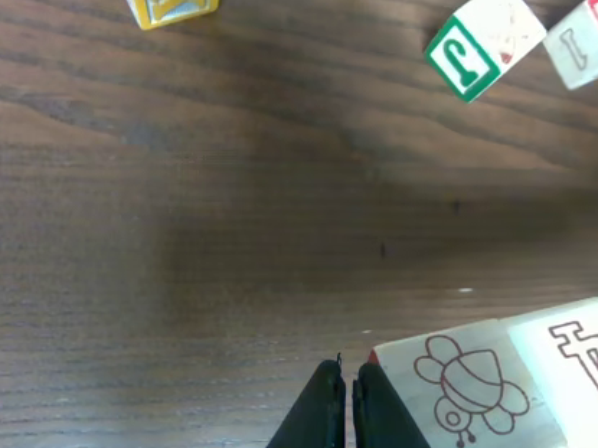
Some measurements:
As seen in the photo, which lies farther from the camera: the bug drawing at (471, 388) or pixel (565, 283)?
Answer: pixel (565, 283)
how about pixel (103, 153), is it farther than 40 cm from the camera
Answer: No
At what distance from the camera does pixel (457, 71) appear in centimetres?
Answer: 18.7
What distance separates pixel (378, 164) from the camera in centimetres?
Answer: 18.5
pixel (255, 79) further from lens than pixel (567, 329)
Answer: Yes
What is the distance between pixel (457, 71) and the bug drawing at (471, 388), measured point to point in centimetres?
Answer: 14.1
Guess how far pixel (549, 189) is from the lens. In centimetres, please.
Answer: 19.7
